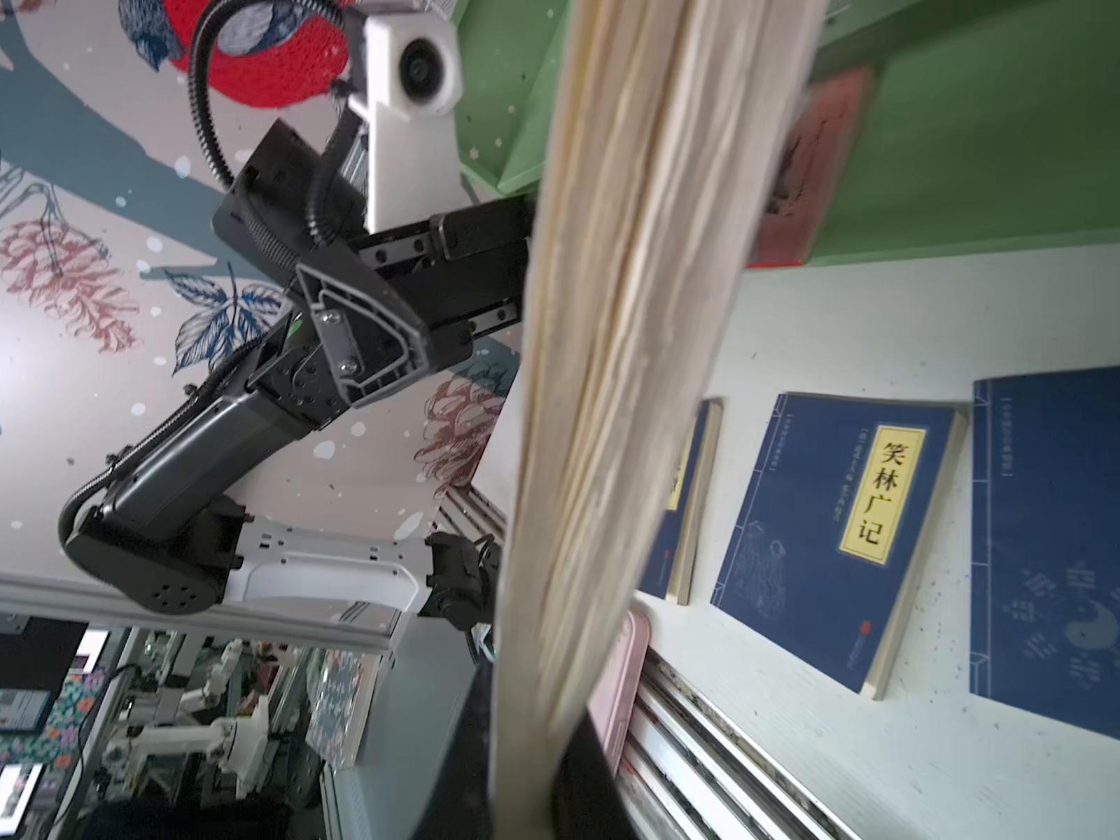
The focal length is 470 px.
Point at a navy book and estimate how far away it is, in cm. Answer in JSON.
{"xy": [1083, 640], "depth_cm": 24.5}
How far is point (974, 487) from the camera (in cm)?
30.0
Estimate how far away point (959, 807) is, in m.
0.266
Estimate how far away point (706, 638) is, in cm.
41.1
